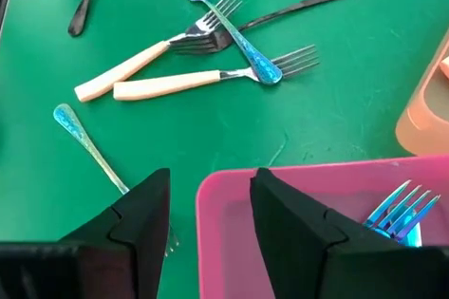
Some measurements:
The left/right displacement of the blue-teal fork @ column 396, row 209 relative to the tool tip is 0.14 m to the right.
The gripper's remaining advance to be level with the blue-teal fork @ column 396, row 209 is 0.08 m.
